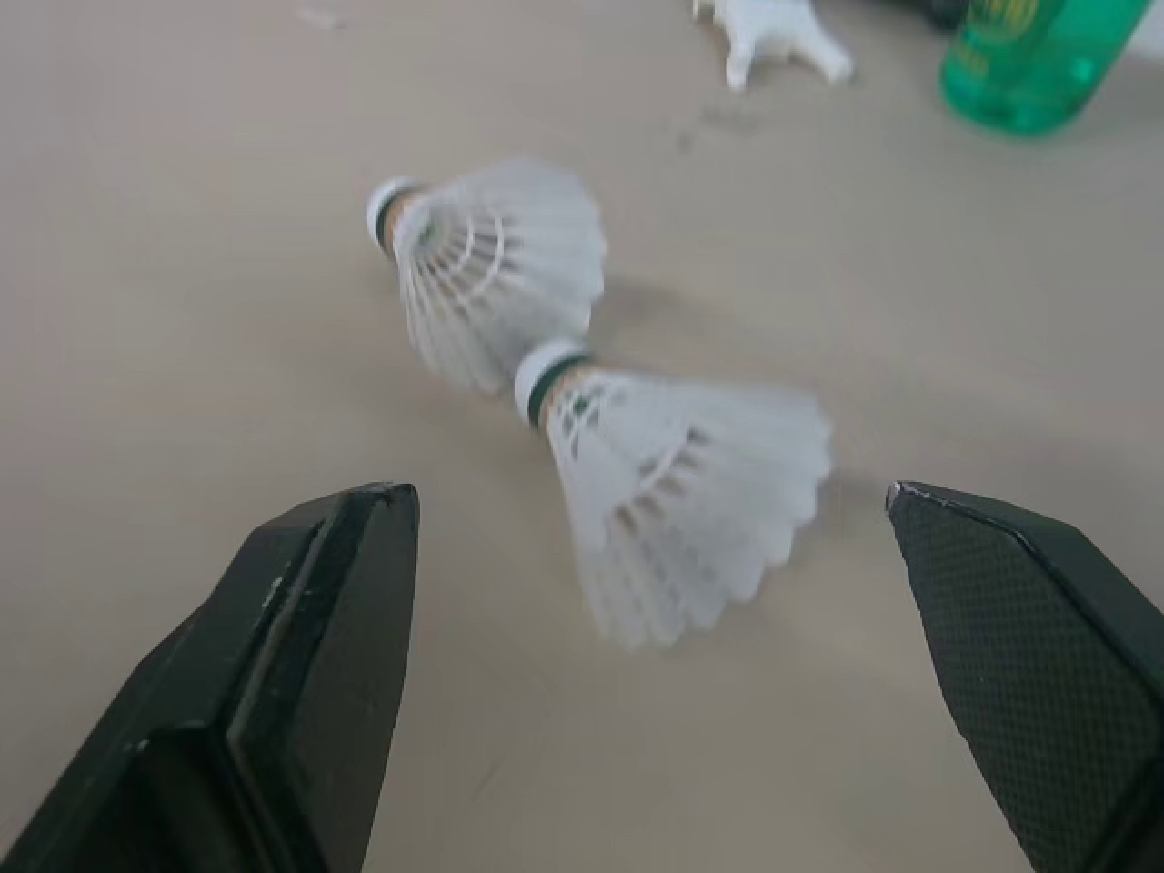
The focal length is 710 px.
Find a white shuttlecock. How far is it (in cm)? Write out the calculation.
Location: (499, 250)
Edge pixels: (404, 301), (599, 227)
Apparent size = √((599 - 404)² + (301 - 227)²) = 209 px
Real size ≈ 6.4 cm
Depth = focal length · real size / apparent size = 710 · 6.4 / 209 = 21.7 cm
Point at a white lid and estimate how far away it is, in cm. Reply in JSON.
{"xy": [551, 353], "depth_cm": 19.6}
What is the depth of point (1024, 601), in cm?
7.3
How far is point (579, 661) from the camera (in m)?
0.141
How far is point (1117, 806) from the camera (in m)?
0.060
